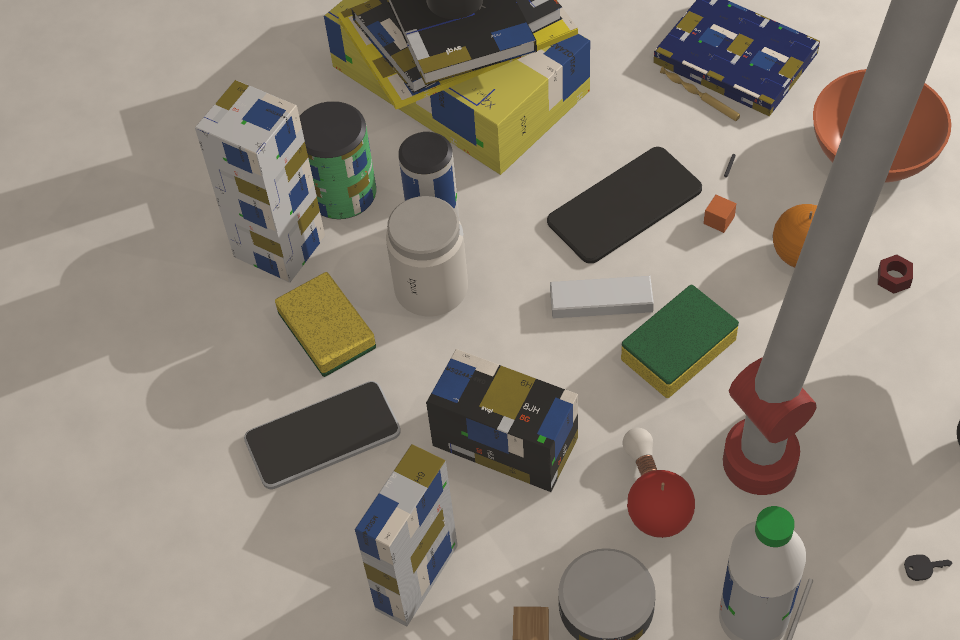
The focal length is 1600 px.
* **depth of the block at pixel (601, 297):** 1.60m.
* **Euclidean the can at pixel (339, 158)–the nut at pixel (897, 266):** 0.57m.
* **the can at pixel (339, 158) depth value:** 1.60m.
* **distance from the surface at (283, 228) to the block at pixel (601, 297):** 0.32m.
* **range to the phone at pixel (624, 204):** 1.67m.
